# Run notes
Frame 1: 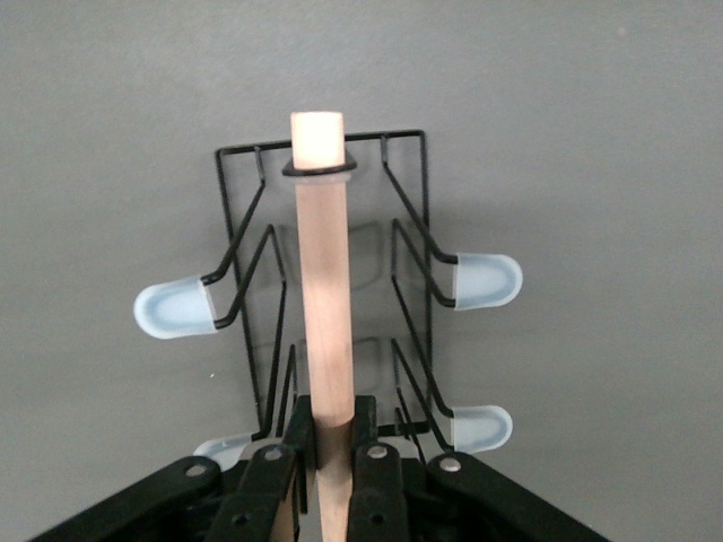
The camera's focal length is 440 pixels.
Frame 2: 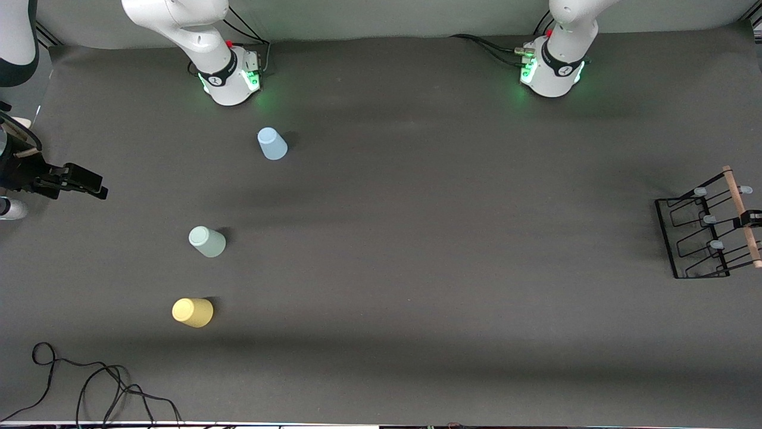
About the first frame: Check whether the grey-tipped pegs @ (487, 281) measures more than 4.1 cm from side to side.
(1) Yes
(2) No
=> (2) No
